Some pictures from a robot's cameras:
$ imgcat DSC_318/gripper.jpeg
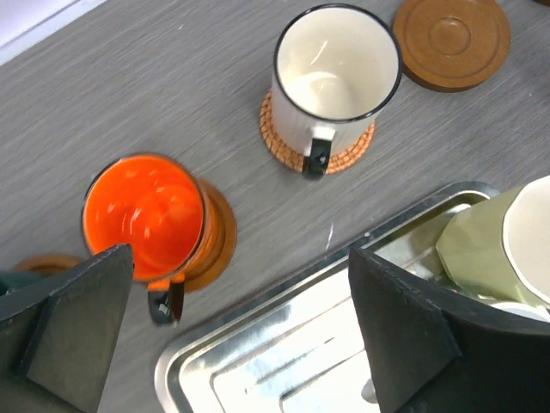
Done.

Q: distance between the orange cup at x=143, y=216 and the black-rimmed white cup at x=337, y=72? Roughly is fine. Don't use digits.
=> Two hundred nine millimetres
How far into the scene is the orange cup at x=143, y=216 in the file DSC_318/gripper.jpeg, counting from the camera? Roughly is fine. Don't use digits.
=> Three hundred twenty-four millimetres
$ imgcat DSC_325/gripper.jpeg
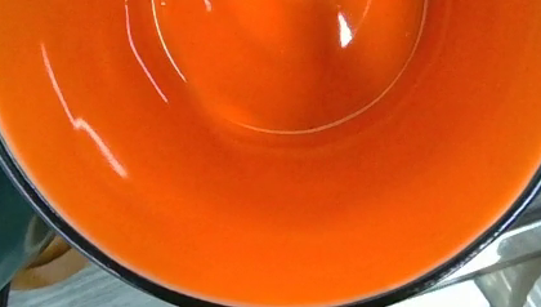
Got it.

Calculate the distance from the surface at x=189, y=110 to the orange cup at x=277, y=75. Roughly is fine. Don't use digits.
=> Twenty-eight millimetres
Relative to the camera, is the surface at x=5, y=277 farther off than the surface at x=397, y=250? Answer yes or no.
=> Yes
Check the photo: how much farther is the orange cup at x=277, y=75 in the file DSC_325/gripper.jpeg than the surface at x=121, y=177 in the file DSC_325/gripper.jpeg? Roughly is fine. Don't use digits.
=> Fifty-one millimetres
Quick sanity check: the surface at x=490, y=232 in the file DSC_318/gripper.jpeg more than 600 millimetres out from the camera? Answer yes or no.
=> No
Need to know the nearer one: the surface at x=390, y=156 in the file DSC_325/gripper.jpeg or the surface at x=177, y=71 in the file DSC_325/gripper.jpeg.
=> The surface at x=390, y=156 in the file DSC_325/gripper.jpeg
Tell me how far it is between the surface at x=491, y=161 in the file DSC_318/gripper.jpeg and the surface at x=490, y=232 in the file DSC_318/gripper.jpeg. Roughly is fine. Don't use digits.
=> One hundred forty millimetres
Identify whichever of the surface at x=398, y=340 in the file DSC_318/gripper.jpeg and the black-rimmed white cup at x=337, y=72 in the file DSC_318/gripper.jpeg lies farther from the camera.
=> The black-rimmed white cup at x=337, y=72 in the file DSC_318/gripper.jpeg
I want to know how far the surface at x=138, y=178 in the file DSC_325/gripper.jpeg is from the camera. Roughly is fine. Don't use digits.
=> One hundred eleven millimetres
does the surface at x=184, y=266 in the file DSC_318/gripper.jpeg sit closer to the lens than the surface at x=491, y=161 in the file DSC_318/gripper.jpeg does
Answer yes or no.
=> Yes
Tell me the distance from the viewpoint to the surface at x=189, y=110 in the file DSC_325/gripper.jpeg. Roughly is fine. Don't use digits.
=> One hundred forty-six millimetres
